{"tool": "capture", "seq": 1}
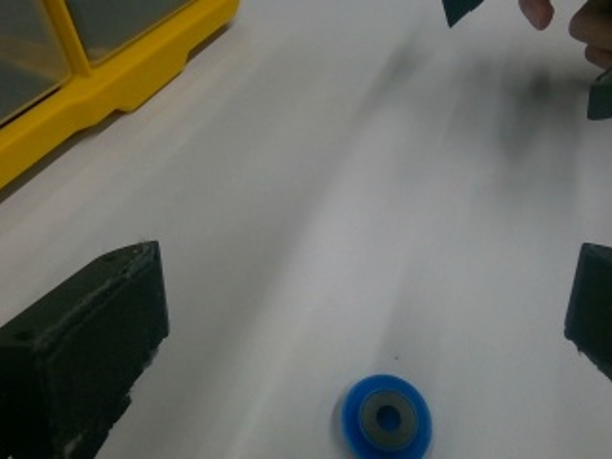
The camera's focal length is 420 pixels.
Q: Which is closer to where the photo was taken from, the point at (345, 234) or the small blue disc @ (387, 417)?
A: The small blue disc @ (387, 417).
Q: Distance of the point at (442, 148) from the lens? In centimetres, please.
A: Depth: 23.0 cm.
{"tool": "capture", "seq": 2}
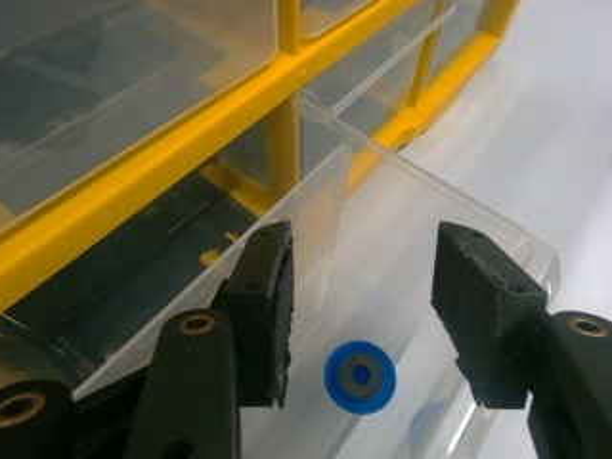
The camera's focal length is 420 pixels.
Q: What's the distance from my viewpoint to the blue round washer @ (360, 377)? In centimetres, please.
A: Estimated at 16.7 cm.
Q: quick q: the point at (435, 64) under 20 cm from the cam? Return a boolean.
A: False
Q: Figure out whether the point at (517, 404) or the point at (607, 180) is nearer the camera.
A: The point at (517, 404) is closer to the camera.
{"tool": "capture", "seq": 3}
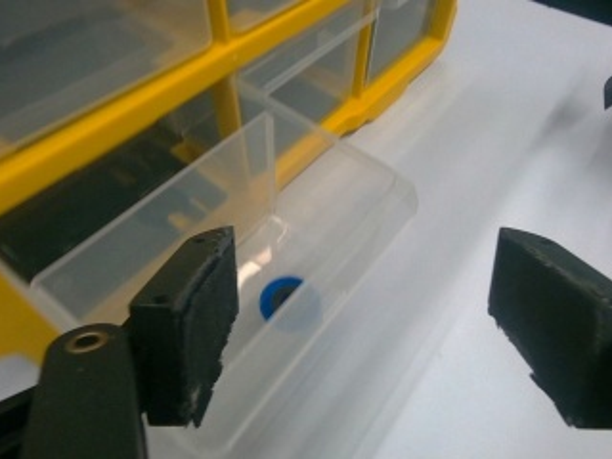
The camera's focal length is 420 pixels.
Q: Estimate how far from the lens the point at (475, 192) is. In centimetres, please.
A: About 29.9 cm from the camera.
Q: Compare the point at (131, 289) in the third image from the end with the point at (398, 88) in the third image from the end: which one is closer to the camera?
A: Going with the point at (131, 289) in the third image from the end.
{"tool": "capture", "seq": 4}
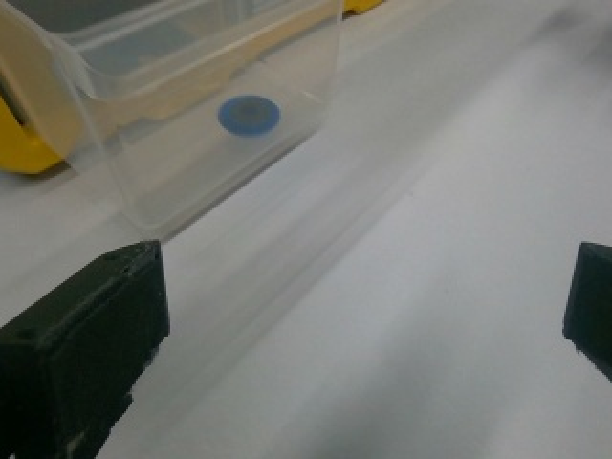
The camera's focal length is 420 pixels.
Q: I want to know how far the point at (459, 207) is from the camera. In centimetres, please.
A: Estimated at 20.9 cm.
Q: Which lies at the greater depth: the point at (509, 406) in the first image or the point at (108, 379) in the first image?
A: The point at (509, 406) in the first image is more distant.
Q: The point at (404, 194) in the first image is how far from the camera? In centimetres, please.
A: Maybe 20.7 cm.
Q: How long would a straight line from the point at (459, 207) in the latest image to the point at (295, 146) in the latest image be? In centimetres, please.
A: roughly 9.6 cm
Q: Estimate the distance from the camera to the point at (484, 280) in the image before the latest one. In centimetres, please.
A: About 25.7 cm.
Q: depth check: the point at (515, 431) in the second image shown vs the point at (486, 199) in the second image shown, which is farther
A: It's the point at (486, 199) in the second image shown.
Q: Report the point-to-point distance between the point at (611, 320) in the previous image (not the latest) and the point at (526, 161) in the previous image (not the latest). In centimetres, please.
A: The distance is about 29.2 cm.
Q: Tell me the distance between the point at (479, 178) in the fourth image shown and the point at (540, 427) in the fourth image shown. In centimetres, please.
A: Roughly 12.6 cm in a straight line.
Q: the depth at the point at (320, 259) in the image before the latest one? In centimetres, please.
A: Around 26.3 cm.
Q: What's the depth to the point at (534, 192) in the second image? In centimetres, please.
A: 26.5 cm from the camera.
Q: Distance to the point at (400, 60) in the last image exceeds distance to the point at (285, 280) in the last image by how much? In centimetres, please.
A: Around 11.0 cm, I think.
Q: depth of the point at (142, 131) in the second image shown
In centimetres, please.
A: 10.8 cm.
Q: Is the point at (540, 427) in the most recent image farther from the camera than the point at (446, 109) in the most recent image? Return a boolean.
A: False
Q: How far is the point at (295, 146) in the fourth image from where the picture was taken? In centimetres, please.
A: The depth is 23.5 cm.
